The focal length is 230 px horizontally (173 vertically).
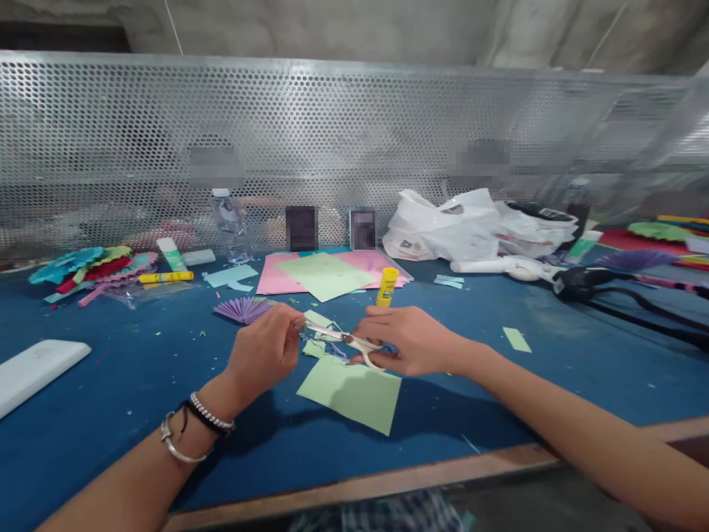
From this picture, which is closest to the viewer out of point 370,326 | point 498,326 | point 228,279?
point 370,326

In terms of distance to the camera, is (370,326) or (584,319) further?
(584,319)

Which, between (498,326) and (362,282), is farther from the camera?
(362,282)

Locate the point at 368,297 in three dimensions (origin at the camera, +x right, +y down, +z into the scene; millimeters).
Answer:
(25, 80, 458)

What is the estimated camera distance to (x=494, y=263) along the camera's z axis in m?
0.587

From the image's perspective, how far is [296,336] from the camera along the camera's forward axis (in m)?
0.220

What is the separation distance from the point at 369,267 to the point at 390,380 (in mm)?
330

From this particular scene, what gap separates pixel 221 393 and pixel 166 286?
37.4 cm

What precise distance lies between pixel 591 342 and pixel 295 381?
0.437m

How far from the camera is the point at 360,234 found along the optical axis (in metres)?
0.647

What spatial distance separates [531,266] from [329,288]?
18.99 inches

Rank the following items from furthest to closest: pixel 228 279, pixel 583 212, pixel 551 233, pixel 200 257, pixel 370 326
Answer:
pixel 583 212, pixel 551 233, pixel 200 257, pixel 228 279, pixel 370 326

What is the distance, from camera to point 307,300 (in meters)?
0.433

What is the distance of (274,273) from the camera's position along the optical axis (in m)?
0.518

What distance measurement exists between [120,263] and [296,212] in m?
0.435

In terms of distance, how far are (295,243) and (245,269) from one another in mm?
169

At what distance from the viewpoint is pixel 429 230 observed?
541 mm

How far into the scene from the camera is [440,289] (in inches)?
20.17

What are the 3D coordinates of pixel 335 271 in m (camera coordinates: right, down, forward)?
(-0.046, 0.019, 0.541)

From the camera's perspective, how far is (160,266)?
1.641 ft

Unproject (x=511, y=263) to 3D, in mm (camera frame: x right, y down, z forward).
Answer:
(352, -7, 590)

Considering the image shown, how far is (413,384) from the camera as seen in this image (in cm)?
29.3

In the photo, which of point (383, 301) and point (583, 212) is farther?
point (583, 212)
